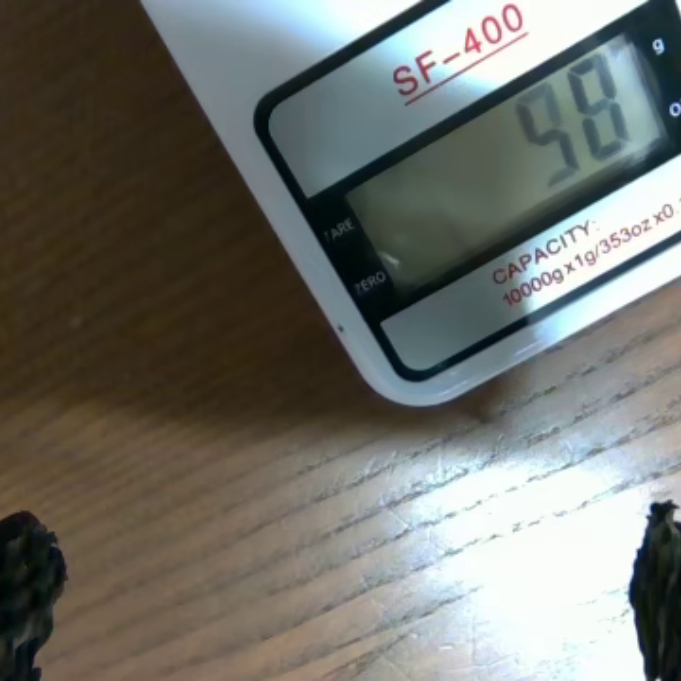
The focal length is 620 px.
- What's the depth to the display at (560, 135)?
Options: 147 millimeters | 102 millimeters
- 102 millimeters
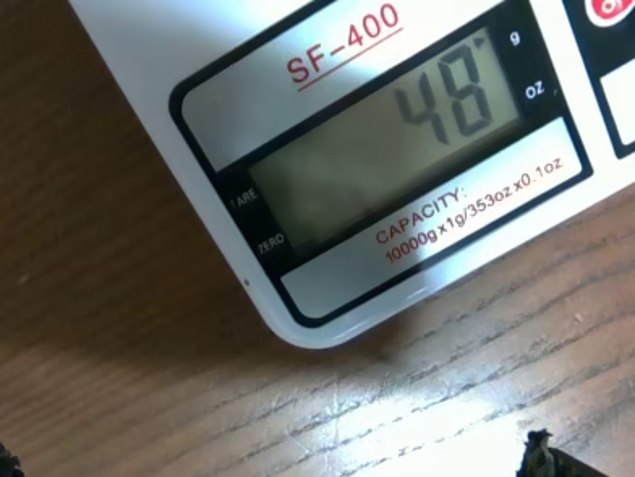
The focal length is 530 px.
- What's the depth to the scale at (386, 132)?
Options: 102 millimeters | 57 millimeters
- 102 millimeters
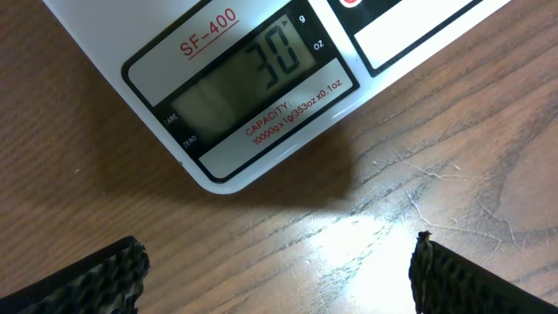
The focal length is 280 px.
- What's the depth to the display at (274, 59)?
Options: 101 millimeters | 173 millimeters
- 101 millimeters
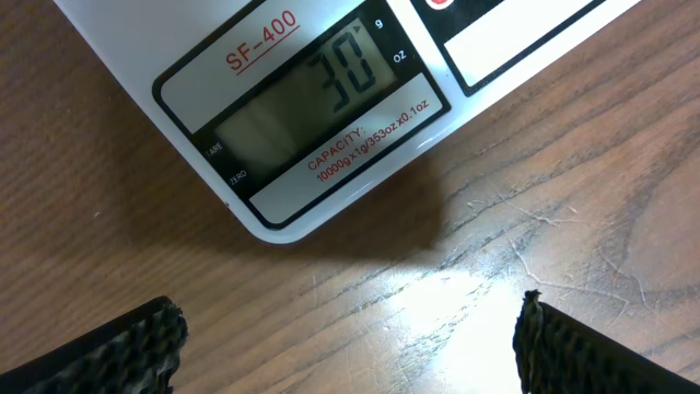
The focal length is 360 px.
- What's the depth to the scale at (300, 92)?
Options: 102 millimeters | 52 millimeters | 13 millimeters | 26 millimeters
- 102 millimeters
